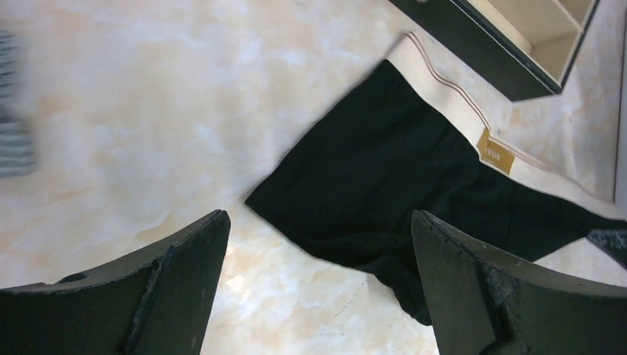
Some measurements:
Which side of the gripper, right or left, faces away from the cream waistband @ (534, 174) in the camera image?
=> left
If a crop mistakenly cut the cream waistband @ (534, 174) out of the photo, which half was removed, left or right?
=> right
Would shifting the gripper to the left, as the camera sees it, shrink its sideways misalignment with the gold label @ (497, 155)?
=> no
